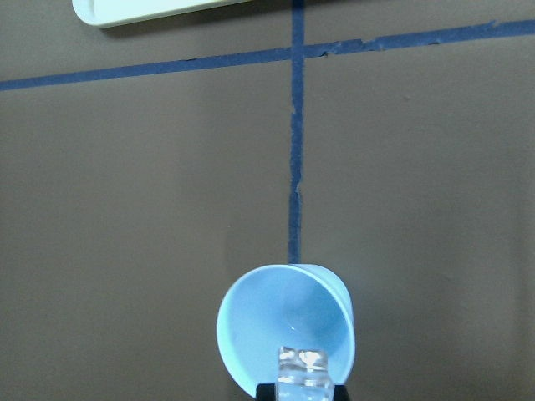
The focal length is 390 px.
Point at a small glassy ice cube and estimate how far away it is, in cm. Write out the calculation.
Pixel: (303, 380)
Edges: (278, 373), (327, 373)
Size in the image = 327 - 278 = 49 px
Physical size: about 2.0 cm
Distance from the camera = focal length * physical size / size in the image = 390 * 2.0 / 49 = 15.9 cm
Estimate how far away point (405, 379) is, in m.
0.266
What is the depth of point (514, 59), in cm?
25.1
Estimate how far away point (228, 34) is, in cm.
31.8
